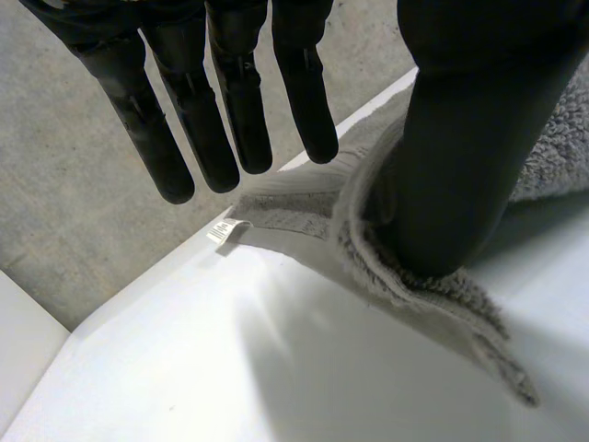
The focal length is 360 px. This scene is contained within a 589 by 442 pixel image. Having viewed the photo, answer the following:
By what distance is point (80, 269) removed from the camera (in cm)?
58.2

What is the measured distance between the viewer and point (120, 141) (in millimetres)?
566

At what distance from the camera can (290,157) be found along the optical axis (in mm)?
649

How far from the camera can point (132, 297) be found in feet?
1.683

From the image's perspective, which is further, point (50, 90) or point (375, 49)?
point (375, 49)

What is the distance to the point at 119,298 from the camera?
1.833 feet

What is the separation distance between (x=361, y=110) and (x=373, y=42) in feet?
0.421

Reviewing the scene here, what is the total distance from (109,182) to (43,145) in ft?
0.338

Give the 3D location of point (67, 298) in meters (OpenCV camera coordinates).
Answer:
(-0.371, 0.122, 0.584)

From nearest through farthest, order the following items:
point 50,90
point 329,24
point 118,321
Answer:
point 118,321 → point 50,90 → point 329,24

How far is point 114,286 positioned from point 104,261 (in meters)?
0.047

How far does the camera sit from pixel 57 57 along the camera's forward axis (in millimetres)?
523

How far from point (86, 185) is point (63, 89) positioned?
144 millimetres

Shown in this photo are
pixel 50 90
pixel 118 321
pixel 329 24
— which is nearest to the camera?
pixel 118 321

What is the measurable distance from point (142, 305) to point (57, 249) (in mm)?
230

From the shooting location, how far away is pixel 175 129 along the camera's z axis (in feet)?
1.919

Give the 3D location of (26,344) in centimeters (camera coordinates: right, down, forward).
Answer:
(-36.1, 16.2, 47.9)

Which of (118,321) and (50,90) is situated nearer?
(118,321)

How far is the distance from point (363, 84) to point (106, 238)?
52.3cm

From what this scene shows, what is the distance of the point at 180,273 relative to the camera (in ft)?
1.506

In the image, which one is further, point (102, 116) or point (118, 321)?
point (102, 116)

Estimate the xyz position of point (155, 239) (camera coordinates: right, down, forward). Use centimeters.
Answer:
(-23.5, 2.7, 60.7)

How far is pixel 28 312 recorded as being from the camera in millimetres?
525
